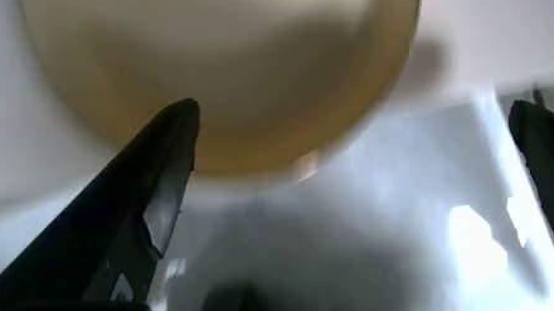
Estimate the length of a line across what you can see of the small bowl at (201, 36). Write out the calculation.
Actual span ≈ 15.8 cm
Endpoints: (29, 36), (413, 36)
Span in pixels = 413 - 29 = 384 px
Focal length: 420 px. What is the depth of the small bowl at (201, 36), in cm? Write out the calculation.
Depth = focal length · actual span / span in pixels = 420 · 15.8 / 384 = 17.3 cm
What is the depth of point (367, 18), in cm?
17.8
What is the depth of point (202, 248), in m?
0.613
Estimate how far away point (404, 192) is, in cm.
57.4
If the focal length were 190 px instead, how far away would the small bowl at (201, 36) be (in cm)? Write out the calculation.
Depth = focal length · actual span / span in pixels = 190 · 15.8 / 384 = 7.8 cm
